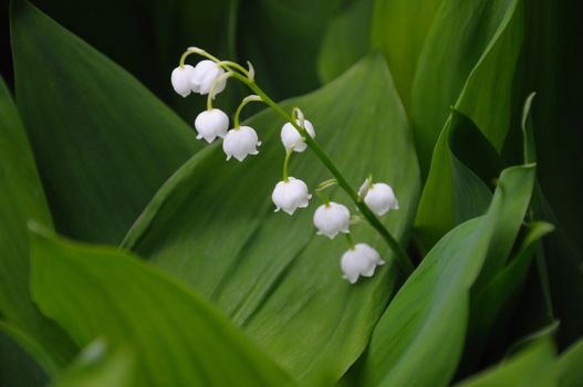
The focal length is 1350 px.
Prompt: Using depth, how far is the arching flower stem @ (339, 177) from the white bell-shaped flower @ (360, 262), in inches?
Response: 1.0

Prompt: the depth at the white bell-shaped flower @ (360, 262), in inches?
Response: 11.2

Prompt: Tell me how far into the scene the arching flower stem @ (339, 177) sits, measured from the camera. I need it in inches.
Response: 10.6

